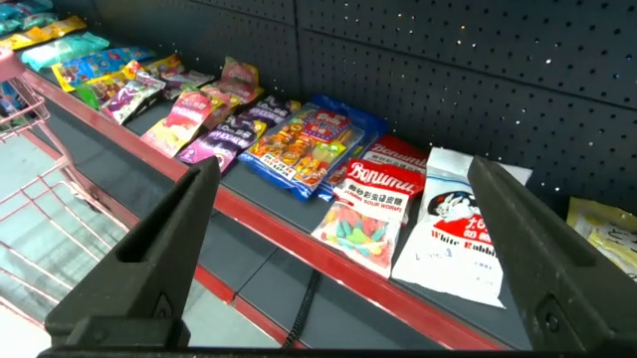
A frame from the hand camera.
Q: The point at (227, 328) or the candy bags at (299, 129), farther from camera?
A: point at (227, 328)
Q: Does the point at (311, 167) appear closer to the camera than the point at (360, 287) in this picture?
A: No.
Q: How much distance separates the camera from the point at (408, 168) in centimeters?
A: 57.2
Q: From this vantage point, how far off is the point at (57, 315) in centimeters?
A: 6.6
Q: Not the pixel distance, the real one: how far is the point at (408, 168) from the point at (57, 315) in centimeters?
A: 54.8
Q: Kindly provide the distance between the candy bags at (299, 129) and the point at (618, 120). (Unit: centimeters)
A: 48.0
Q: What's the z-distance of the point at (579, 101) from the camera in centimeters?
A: 46.0
